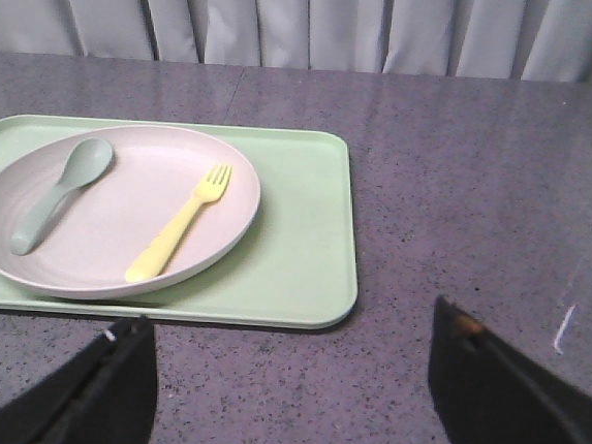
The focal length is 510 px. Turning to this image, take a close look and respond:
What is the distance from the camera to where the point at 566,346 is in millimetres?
346

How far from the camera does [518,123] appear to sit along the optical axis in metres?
0.593

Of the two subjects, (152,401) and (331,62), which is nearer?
(152,401)

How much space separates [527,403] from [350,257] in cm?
31.0

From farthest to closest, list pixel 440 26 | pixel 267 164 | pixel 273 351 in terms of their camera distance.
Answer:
pixel 440 26 > pixel 267 164 > pixel 273 351

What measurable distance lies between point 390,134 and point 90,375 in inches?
20.11

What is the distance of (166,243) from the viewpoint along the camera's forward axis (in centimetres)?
39.6

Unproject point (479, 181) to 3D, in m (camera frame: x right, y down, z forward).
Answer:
(0.177, -0.039, 0.497)

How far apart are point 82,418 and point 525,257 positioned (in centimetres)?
39.6

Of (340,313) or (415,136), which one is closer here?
(340,313)

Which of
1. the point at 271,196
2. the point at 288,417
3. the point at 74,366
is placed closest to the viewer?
the point at 74,366

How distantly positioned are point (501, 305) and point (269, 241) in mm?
178

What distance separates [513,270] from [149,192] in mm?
312

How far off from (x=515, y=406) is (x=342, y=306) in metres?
0.278

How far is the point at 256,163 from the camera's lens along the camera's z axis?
0.503 m

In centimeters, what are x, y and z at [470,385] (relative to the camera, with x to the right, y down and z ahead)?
(3.2, 3.0, 9.5)

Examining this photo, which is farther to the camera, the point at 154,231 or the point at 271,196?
the point at 271,196

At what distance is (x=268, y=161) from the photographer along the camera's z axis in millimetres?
505

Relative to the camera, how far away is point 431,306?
1.205 feet

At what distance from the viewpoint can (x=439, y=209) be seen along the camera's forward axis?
1.503 feet

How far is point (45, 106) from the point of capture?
584 mm

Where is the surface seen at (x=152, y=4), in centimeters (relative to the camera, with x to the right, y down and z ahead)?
(-19.2, -29.0, 67.2)

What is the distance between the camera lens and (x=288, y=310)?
0.355m
